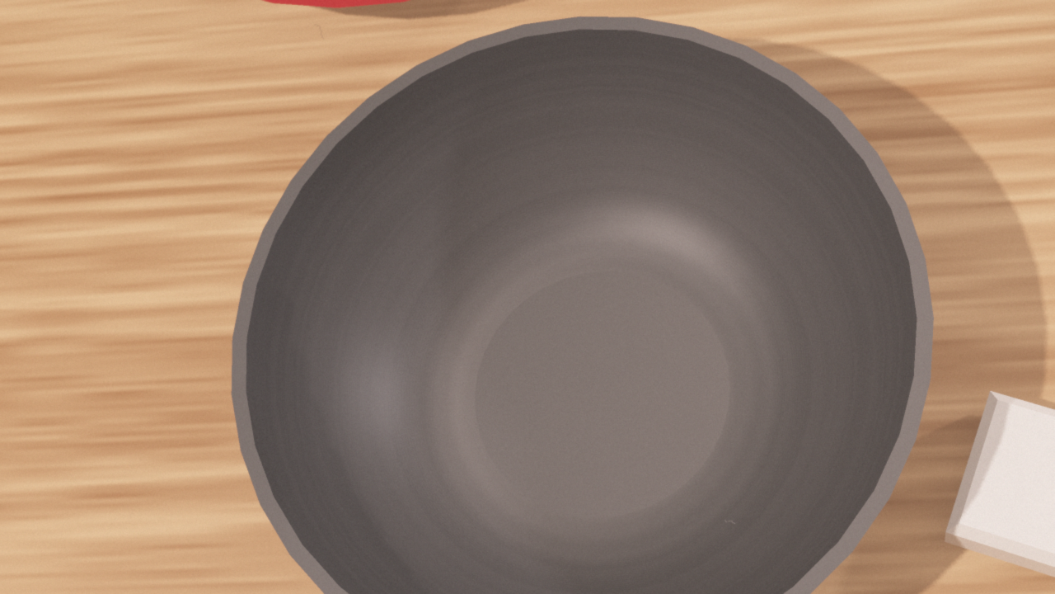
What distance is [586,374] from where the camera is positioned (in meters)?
0.38

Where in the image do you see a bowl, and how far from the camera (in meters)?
(583, 326), 0.379 meters

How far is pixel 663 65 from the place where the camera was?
36.3 centimetres

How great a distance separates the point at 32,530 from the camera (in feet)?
1.28

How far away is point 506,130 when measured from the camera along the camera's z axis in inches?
14.86

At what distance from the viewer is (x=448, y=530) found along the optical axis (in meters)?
0.36

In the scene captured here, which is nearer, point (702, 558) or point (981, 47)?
point (702, 558)

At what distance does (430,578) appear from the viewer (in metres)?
0.35

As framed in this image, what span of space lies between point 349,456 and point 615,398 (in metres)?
0.06

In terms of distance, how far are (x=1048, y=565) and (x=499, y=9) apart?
177mm

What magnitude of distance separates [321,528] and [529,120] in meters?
0.10

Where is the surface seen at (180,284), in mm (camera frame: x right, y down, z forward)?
(-79, -3, 406)

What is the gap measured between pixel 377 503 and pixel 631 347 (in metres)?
0.06

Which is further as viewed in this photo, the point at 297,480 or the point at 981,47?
the point at 981,47

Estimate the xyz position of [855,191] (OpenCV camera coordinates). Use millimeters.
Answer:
(64, -20, 345)

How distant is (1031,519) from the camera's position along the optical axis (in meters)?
0.34

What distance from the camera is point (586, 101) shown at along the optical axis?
374mm

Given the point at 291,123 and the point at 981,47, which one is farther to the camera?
the point at 291,123
